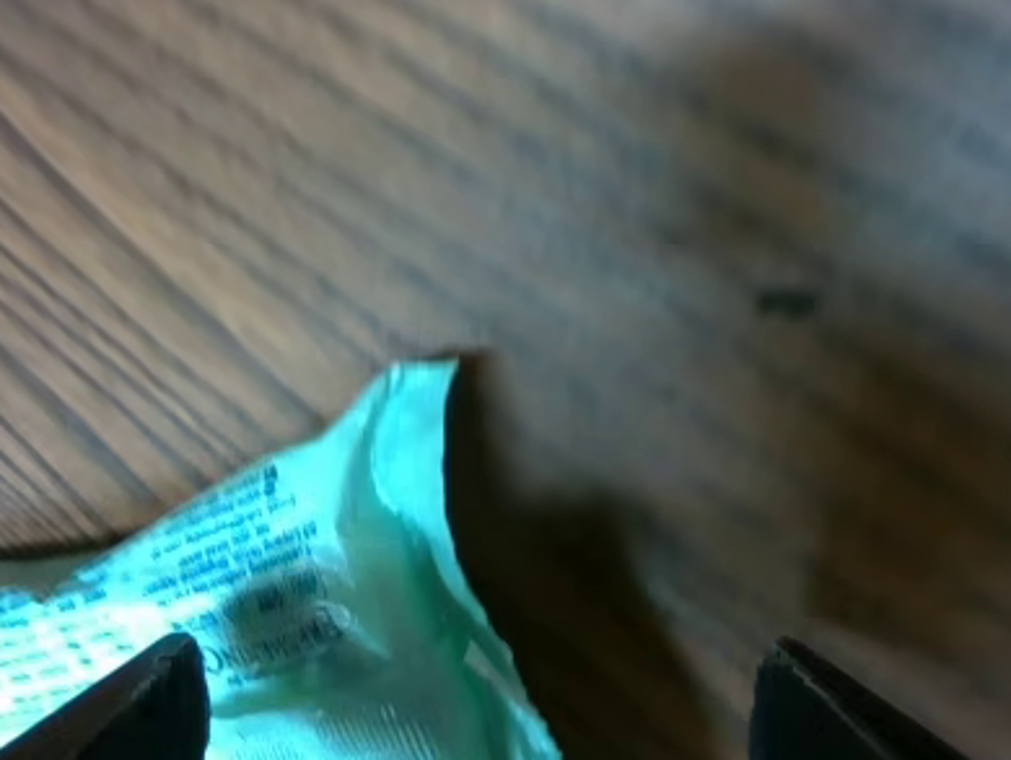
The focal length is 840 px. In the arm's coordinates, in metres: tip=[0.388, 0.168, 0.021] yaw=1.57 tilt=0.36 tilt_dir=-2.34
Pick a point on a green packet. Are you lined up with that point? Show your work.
Green packet: pixel (382, 740)
Where the gripper would land: (520, 591)
Gap right in the image: about -0.017 m
Gap up in the image: about -0.020 m
Image right, in the arm's axes = (cos(yaw), sin(yaw)) = (cos(1.57), sin(1.57)) = (0.001, 1.000)
Image up, in the arm's axes = (-sin(yaw), cos(yaw)) = (-1.000, 0.001)
Move = gap right * image right + gap up * image up = -0.017 * (0.001, 1.000) + (-0.020) * (-1.000, 0.001) = (0.020, -0.017) m
Target = tip + move = (0.388, 0.168) + (0.020, -0.017) = (0.408, 0.151) m
Distance to move = sqrt(0.020^2 + (-0.017)^2) = 0.026 m
Lined up (within 0.02 m)? 0.026 >= 0.02, so no
